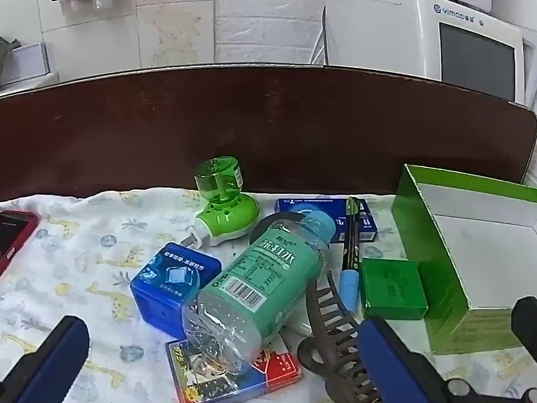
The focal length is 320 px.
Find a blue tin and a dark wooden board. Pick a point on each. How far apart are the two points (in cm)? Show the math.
Blue tin: pixel (168, 285), depth ~ 23.0 cm
Dark wooden board: pixel (237, 135), depth ~ 32.9 cm
Offset in the image plane ~ 14.8 cm
Depth offset = 32.9 - 23.0 = 9.9 cm
Distance = sqrt(offset in the image plane**2 + depth offset**2) = sqrt(14.8**2 + 9.9**2) = 17.8 cm
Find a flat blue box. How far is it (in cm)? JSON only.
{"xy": [366, 225], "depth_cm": 32.8}
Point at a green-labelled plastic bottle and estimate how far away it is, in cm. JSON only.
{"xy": [258, 283], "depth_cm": 20.2}
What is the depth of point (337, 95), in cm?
29.8
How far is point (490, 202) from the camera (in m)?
0.33
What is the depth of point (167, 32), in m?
0.70
